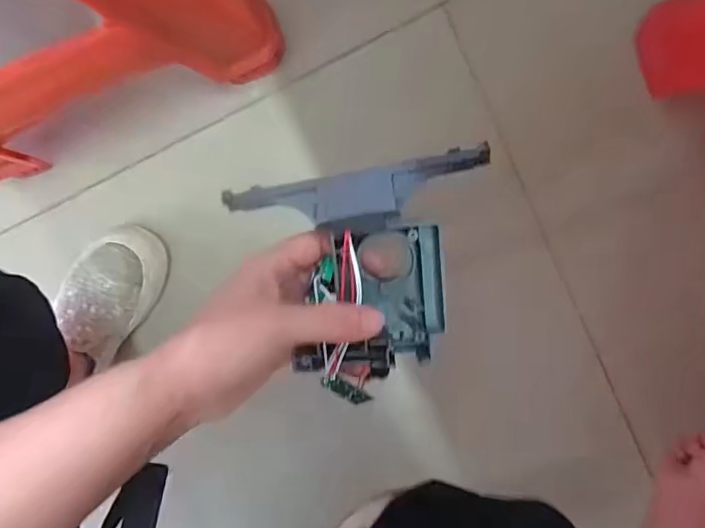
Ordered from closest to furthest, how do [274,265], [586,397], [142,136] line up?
[274,265] < [586,397] < [142,136]

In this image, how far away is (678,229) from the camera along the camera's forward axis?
0.535 metres

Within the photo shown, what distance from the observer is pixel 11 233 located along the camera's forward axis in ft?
2.054

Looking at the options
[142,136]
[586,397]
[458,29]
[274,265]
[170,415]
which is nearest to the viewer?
[170,415]

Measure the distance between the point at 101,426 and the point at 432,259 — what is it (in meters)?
0.173

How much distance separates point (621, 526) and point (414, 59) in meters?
0.547

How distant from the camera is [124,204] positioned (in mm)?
612

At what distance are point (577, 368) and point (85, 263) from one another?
57.0 cm

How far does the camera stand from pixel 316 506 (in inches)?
24.02

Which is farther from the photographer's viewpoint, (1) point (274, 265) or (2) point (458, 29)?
(2) point (458, 29)

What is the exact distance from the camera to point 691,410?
0.567 metres

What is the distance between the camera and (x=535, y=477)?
2.055 ft

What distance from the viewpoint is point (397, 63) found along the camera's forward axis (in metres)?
0.569

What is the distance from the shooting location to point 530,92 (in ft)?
1.802

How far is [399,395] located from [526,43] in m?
0.412

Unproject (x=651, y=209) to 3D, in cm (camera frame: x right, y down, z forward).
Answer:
(31.2, -5.7, 53.8)

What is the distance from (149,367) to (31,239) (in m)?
0.496

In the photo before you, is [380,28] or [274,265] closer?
[274,265]

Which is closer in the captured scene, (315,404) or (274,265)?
(274,265)

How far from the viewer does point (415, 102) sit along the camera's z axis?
0.578 metres

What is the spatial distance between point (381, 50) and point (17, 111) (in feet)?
1.146

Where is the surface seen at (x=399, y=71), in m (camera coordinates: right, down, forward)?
(0.051, -0.212, 0.572)

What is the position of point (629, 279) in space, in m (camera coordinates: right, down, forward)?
(0.305, 0.017, 0.569)
